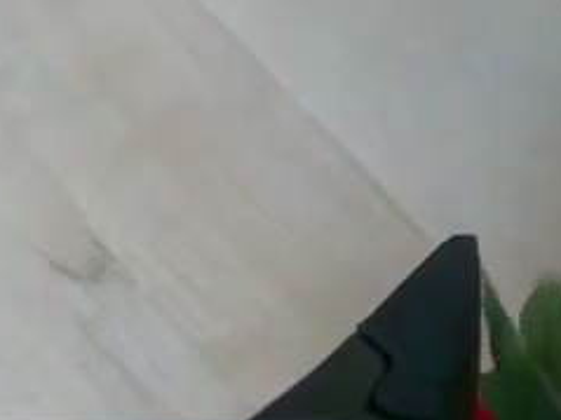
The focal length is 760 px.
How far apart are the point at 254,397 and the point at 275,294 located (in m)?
0.02

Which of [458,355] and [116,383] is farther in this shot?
[116,383]

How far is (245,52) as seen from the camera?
0.14m

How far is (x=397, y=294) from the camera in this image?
0.280 ft

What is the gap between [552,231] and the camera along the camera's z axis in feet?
0.40

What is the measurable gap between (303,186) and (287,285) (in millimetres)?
18

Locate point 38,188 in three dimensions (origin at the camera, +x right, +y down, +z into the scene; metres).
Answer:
(-0.045, -0.005, 0.162)

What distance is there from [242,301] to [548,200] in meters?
0.06

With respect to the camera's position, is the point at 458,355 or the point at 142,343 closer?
the point at 458,355

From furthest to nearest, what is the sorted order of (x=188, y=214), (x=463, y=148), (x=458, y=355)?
(x=188, y=214), (x=463, y=148), (x=458, y=355)

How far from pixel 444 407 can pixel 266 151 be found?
3.40 inches

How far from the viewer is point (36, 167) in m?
0.16

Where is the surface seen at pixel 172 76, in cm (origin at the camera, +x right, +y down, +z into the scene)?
(-1.9, -2.5, 14.9)

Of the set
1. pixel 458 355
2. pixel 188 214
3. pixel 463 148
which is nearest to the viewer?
pixel 458 355

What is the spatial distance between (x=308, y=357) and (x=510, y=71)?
6.3cm

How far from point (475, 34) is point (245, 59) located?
0.04 m

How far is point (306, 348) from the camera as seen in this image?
142mm

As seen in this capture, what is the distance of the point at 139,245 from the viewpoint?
154 mm

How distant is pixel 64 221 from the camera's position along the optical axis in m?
0.16

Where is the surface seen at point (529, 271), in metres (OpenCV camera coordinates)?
(0.042, 0.011, 0.125)

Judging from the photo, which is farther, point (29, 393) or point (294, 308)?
point (29, 393)

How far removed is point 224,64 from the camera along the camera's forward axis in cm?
14.5

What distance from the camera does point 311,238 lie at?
141 mm
